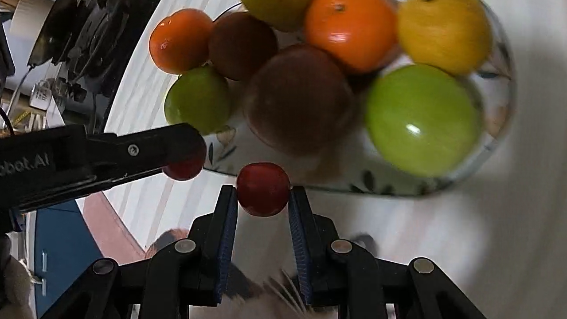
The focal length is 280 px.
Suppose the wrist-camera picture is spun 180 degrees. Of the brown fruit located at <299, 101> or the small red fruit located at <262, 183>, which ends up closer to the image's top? the small red fruit
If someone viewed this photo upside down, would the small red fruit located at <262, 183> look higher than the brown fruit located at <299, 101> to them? yes
